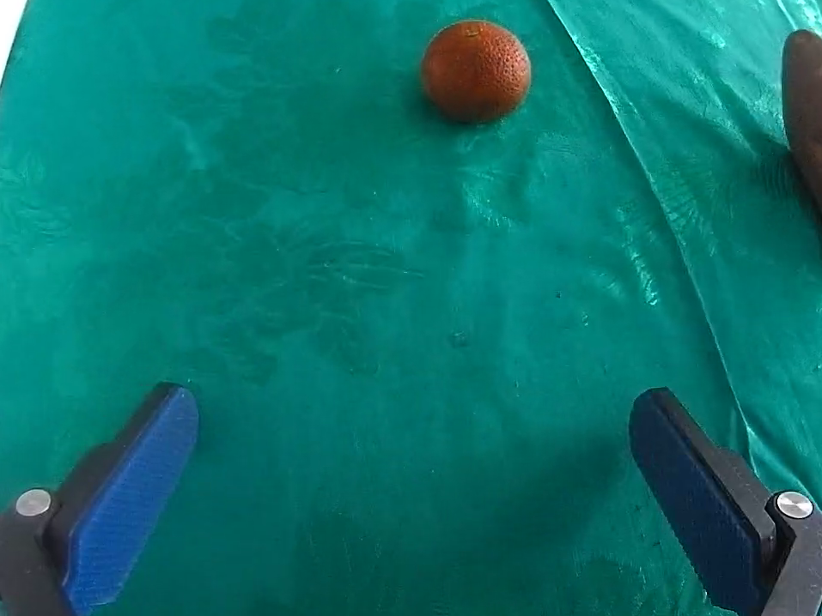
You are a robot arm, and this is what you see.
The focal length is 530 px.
Estimate the distance from the camera to the round orange fruit at (477,69).
Answer:
Its depth is about 14.3 centimeters.
The round orange fruit at (477,69) width?
Answer:
Around 3.2 centimeters, I'd say.
